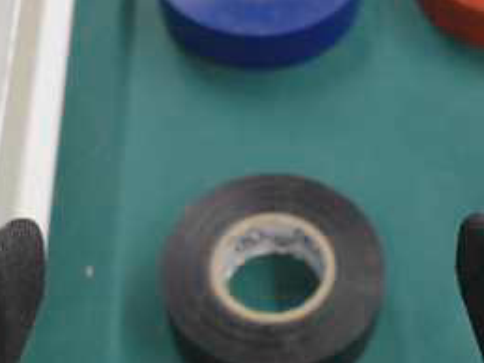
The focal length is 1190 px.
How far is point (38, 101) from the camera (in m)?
0.360
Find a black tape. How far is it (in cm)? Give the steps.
Location: (292, 354)
Opposite edges: (163, 285), (382, 285)
Size in the image = 382 − 163 = 219 px
Physical size ≈ 6.4 cm
Depth = focal length × physical size / size in the image = 1190 × 6.4 / 219 = 34.8 cm
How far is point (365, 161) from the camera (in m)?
0.392
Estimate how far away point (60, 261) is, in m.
0.375
